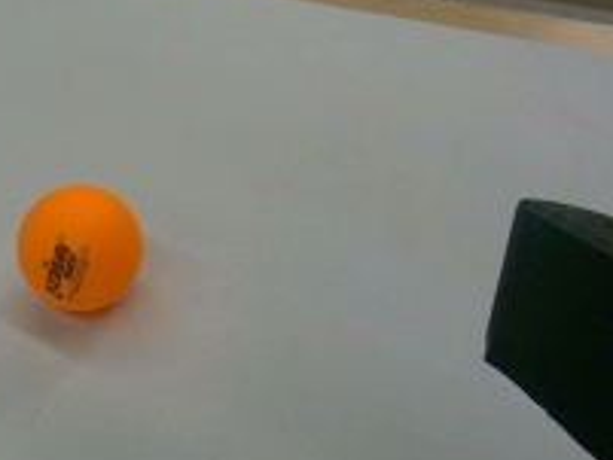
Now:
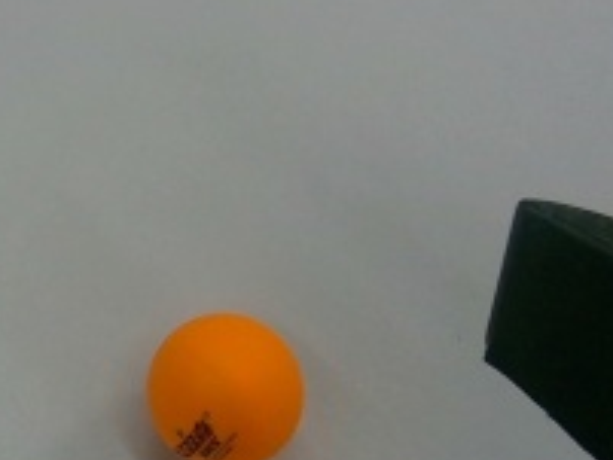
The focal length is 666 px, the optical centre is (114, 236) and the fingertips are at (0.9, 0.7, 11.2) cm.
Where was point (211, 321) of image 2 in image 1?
[60, 191]
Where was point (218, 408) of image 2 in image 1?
[70, 232]
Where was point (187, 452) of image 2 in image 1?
[56, 282]
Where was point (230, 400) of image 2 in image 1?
[78, 225]
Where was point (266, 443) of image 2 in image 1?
[118, 268]
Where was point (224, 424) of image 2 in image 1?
[76, 241]
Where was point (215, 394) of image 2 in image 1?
[65, 224]
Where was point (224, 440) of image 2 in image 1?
[78, 254]
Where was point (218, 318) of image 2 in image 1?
[65, 189]
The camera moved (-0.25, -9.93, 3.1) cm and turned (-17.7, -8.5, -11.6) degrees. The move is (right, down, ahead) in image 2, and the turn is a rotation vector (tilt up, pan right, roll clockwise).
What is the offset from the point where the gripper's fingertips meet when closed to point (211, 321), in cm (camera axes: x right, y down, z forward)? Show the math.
Match in image 1: (60, 191)
Lens distortion: small
Corrected for the turn = (60, 191) rotated by (17.7, 8.5, 11.6) degrees = (192, -27)
Disparity in y = -27 - 321 = -348 px
Pixels from centre = -27 - 236 = -263 px
Depth = (focal length * move down - pixels from centre * move ahead) / disparity = (666 * (-9.93) - (-263) * 3.1) / (-348) = (-6613.38 - (-815.3)) / (-348) = -5798.08 / (-348) = 16.7 cm
Right of the camera = (x - centre x) * depth / focal length = (211 - 114) * 16.7 / 666 = 2.4 cm
Down from the camera = (y - centre y) * depth / focal length = (321 - 236) * 16.7 / 666 = 2.1 cm
From the fingertips = (right, down, depth) - fingertips = (2.4, 2.1, 16.7) - (0.9, 0.7, 11.2) = (1.5, 1.4, 5.5) cm
Is that point where the fingertips would close? no
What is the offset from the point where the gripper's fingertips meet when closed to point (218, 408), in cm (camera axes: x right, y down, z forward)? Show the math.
Match in image 1: (70, 232)
Lens distortion: small
Corrected for the turn = (70, 232) rotated by (17.7, 8.5, 11.6) degrees = (193, 21)
Disparity in y = 21 - 408 = -387 px
Pixels from centre = 21 - 236 = -215 px
Depth = (focal length * move down - pixels from centre * move ahead) / disparity = (666 * (-9.93) - (-215) * 3.1) / (-387) = (-6613.38 - (-666.5)) / (-387) = -5946.88 / (-387) = 15.4 cm
Right of the camera = (x - centre x) * depth / focal length = (218 - 114) * 15.4 / 666 = 2.4 cm
Down from the camera = (y - centre y) * depth / focal length = (408 - 236) * 15.4 / 666 = 4.0 cm
From the fingertips = (right, down, depth) - fingertips = (2.4, 4.0, 15.4) - (0.9, 0.7, 11.2) = (1.5, 3.3, 4.2) cm
Is that point where the fingertips would close? no
